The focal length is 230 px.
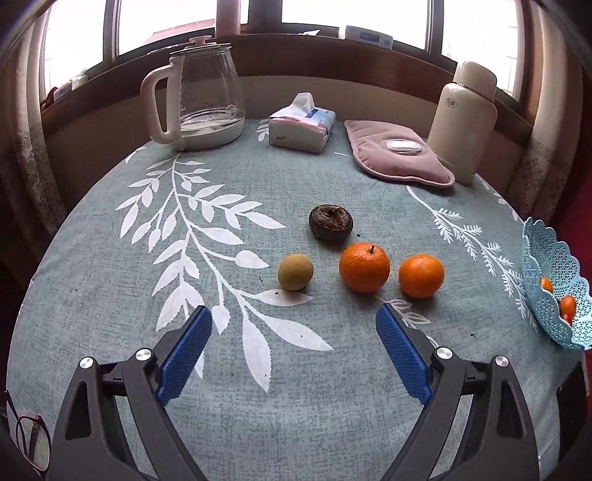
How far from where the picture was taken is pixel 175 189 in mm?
251

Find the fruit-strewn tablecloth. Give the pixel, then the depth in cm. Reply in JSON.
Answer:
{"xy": [110, 296], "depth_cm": 14.6}

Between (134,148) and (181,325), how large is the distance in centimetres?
63.4

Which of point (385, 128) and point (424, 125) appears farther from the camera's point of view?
point (424, 125)

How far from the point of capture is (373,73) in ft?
1.408

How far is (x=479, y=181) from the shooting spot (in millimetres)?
363

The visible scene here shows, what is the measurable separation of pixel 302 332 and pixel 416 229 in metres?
0.174

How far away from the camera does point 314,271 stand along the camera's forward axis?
18.6 centimetres

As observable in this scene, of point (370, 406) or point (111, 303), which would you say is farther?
point (111, 303)

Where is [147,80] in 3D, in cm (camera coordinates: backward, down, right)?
(-21.4, -23.8, -21.2)

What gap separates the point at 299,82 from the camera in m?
0.453

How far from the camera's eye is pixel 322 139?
326 millimetres

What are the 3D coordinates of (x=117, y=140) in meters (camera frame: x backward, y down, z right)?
(-0.477, -0.312, -0.532)

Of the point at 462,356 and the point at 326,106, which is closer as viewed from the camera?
the point at 462,356

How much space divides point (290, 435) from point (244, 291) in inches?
4.25

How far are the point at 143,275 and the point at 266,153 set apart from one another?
246mm

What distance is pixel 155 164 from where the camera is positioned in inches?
11.62

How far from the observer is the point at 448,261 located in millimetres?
200
